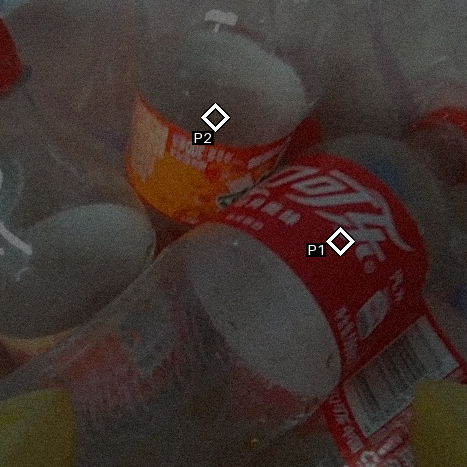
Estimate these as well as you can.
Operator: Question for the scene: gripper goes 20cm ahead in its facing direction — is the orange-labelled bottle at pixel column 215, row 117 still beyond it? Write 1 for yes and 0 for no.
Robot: 0
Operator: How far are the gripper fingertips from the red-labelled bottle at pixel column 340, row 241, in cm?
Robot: approximately 6.6cm
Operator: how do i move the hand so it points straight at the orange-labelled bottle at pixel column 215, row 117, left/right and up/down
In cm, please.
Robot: 0.7cm left / 2.6cm up
